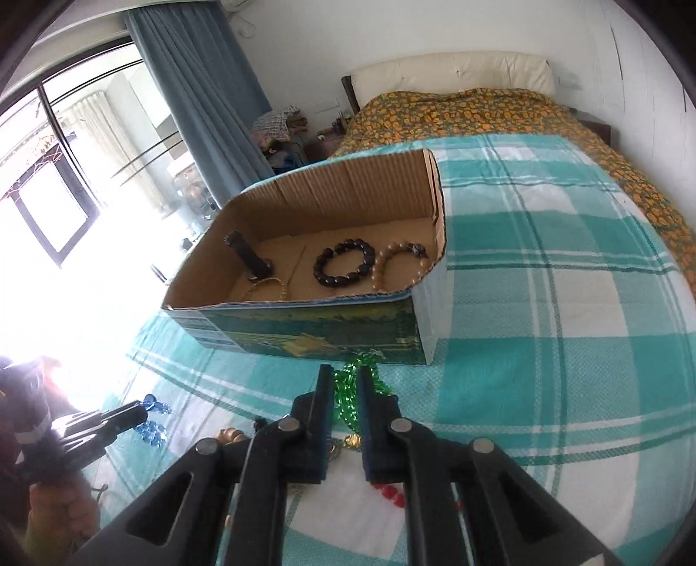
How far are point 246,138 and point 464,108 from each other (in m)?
1.520

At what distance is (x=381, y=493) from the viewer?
14.2 cm

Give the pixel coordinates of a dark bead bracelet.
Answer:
[346, 270]

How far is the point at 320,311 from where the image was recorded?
0.163 metres

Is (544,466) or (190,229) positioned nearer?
(544,466)

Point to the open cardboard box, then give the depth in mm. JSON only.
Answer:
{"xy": [305, 327], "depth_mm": 185}

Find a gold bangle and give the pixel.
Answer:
(263, 290)

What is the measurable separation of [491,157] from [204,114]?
5.714 feet

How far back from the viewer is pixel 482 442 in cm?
6.5

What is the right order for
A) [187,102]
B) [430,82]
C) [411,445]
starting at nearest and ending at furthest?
[411,445] → [187,102] → [430,82]

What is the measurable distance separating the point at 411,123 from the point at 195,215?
2.169 metres

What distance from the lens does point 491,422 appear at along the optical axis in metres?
0.146

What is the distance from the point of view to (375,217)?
32.4 centimetres

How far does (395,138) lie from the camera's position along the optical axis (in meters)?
1.397

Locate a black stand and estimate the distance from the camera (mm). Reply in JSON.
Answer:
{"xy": [248, 259], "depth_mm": 311}

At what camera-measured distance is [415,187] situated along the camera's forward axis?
0.275 m

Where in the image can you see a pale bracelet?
(398, 268)

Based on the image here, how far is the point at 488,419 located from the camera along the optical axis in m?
0.148

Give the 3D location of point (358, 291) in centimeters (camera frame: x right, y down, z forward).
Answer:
(1.5, -1.0, 26.1)

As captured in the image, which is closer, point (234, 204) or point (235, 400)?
point (235, 400)

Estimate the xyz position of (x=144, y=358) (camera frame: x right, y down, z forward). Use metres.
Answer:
(-0.325, 0.094, 0.342)

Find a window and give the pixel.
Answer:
(52, 196)

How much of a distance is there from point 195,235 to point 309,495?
300.3 centimetres
